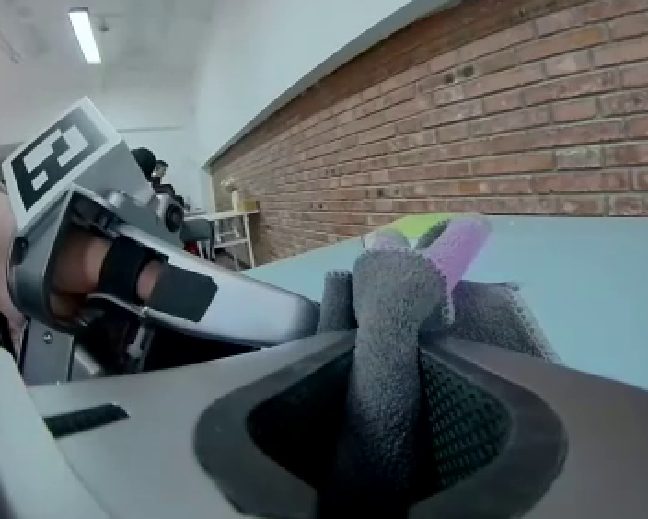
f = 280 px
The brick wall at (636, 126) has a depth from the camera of 30.5 cm.
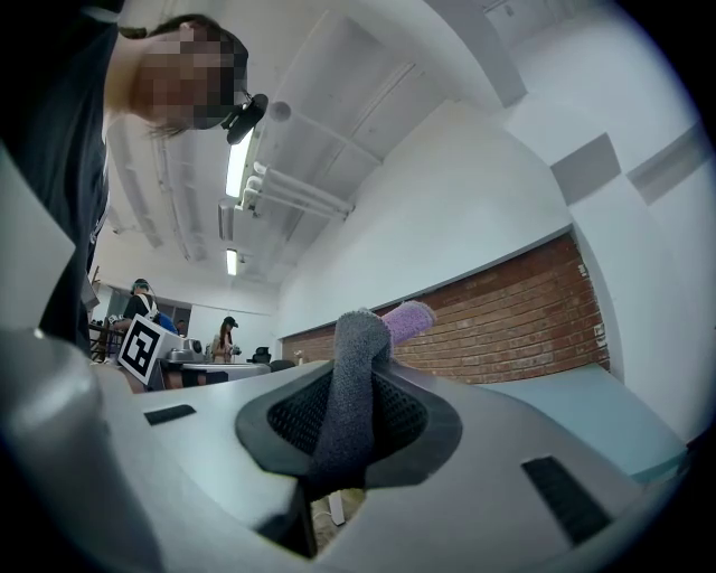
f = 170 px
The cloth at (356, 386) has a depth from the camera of 8.3 cm.
